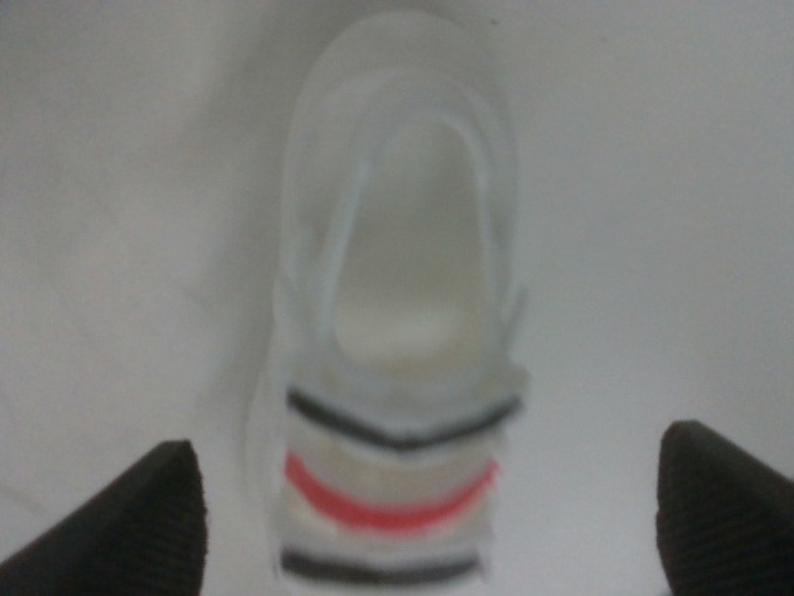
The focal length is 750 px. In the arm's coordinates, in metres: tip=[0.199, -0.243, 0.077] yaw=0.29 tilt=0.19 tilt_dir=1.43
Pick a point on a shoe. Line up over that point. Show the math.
Shoe: at (401, 313)
Going straight down, the gripper lands at: (438, 463)
Gap right in the image ≈ -0.004 m
Gap up in the image ≈ 0.021 m
Image right, in the arm's axes = (cos(yaw), sin(yaw)) = (cos(0.29), sin(0.29)) = (0.958, 0.286)
Image up, in the arm's axes = (-sin(yaw), cos(yaw)) = (-0.286, 0.958)
Move = gap right × image right + gap up × image up = -0.004 × (0.958, 0.286) + 0.021 × (-0.286, 0.958) = (-0.010, 0.019) m
Target = tip + move = (0.199, -0.243) + (-0.010, 0.019) = (0.189, -0.224) m
Length of the move = √((-0.010)² + 0.019²) = 0.021 m
Lined up before moving (within 0.02 m)? 0.021 ≥ 0.02, so no
